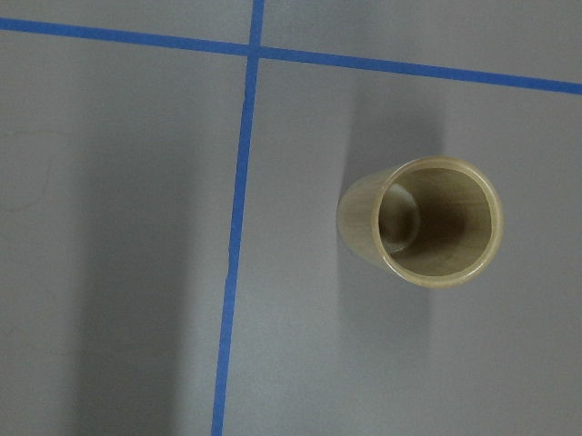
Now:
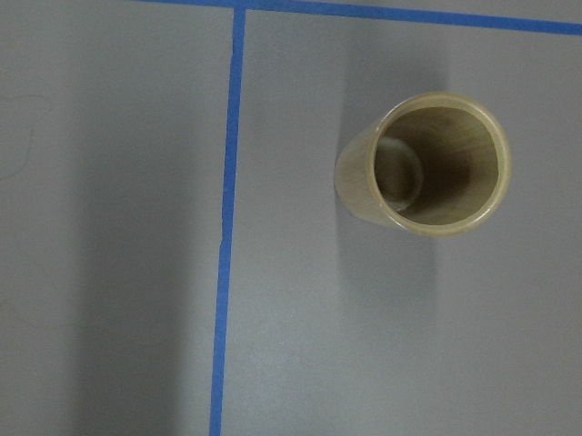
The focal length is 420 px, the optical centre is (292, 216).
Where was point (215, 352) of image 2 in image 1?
[218, 382]
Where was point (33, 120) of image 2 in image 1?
[51, 154]
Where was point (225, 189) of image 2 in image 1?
[232, 225]
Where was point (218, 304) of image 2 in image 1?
[222, 335]
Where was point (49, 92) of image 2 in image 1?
[68, 128]
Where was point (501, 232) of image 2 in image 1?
[492, 273]
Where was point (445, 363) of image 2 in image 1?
[436, 397]
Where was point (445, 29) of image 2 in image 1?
[443, 83]
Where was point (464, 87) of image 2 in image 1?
[460, 137]
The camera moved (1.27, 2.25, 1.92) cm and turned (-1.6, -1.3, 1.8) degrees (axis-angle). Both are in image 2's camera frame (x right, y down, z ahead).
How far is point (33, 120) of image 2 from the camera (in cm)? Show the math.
Same point in image 1: (51, 154)
Lens distortion: small
With the camera's turn undone = (51, 154) rotated by (1.6, 1.3, -1.8) degrees = (61, 150)
Disparity in y = 150 - 120 = 30 px
Pixels from centre = 150 - 216 = -66 px
Depth = (focal length · move down - pixels from centre · move ahead) / disparity = (420 · 2.25 - (-66) · 1.92) / 30 = (945 - (-126.72)) / 30 = 1071.72 / 30 = 35.7 cm
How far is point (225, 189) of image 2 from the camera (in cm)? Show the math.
Same point in image 1: (232, 225)
Lens distortion: small
With the camera's turn undone = (232, 225) rotated by (1.6, 1.3, -1.8) degrees = (242, 215)
Disparity in y = 215 - 189 = 26 px
Pixels from centre = 215 - 216 = -1 px
Depth = (focal length · move down - pixels from centre · move ahead) / disparity = (420 · 2.25 - (-1) · 1.92) / 26 = (945 - (-1.92)) / 26 = 946.92 / 26 = 36.4 cm
